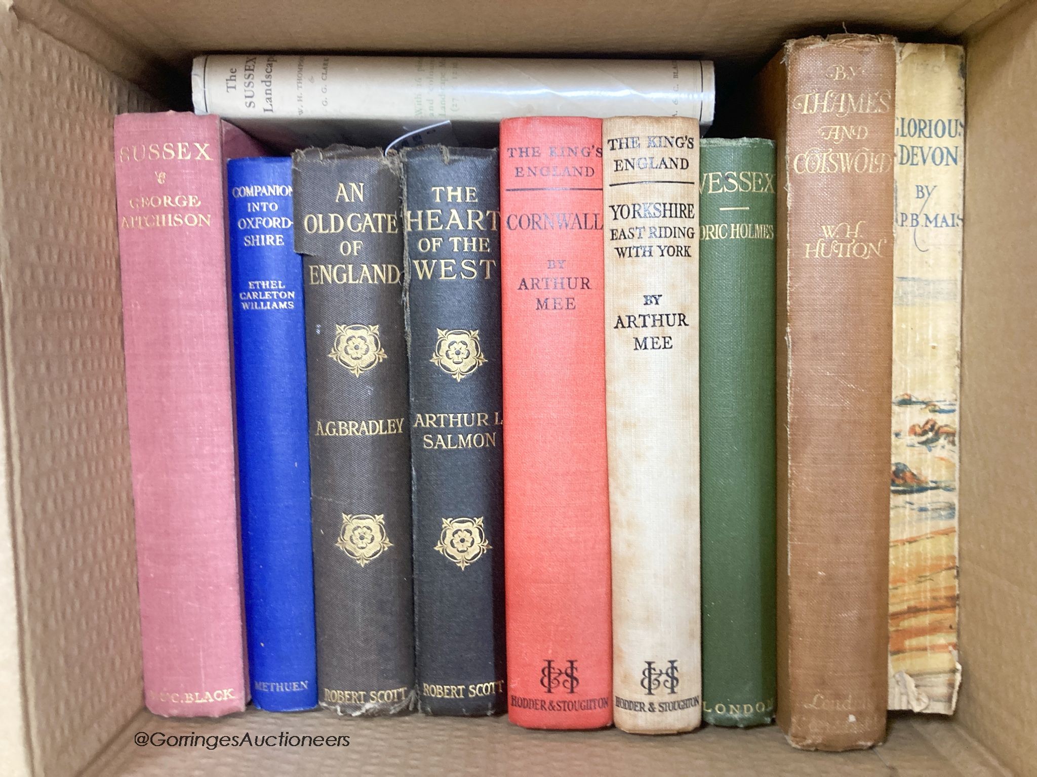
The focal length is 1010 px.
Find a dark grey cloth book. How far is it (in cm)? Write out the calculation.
Pixel: (359, 428)
Edges: (347, 146), (367, 714)
Span in pixels = sqrt((367 - 347)**2 + (714 - 146)**2) = 568 px
Real span ~ 19.6 cm
Distance = focal length * real span / span in pixels = 1010 * 19.6 / 568 = 34.9 cm
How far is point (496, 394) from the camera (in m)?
0.351
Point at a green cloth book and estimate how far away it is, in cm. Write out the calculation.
Pixel: (736, 428)
Edges: (736, 142), (741, 722)
Span in pixels = sqrt((741 - 736)**2 + (722 - 142)**2) = 580 px
Real span ~ 19.8 cm
Distance = focal length * real span / span in pixels = 1010 * 19.8 / 580 = 34.5 cm
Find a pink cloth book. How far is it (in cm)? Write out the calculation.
Pixel: (182, 406)
Edges: (169, 116), (194, 713)
Span in pixels = sqrt((194 - 169)**2 + (713 - 116)**2) = 598 px
Real span ~ 20.6 cm
Distance = focal length * real span / span in pixels = 1010 * 20.6 / 598 = 34.8 cm
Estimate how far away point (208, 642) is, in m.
0.354
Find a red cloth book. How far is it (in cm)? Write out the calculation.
Pixel: (554, 424)
Edges: (550, 117), (558, 726)
Span in pixels = sqrt((558 - 550)**2 + (726 - 117)**2) = 609 px
Real span ~ 20.5 cm
Distance = focal length * real span / span in pixels = 1010 * 20.5 / 609 = 34.0 cm
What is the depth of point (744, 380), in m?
0.343
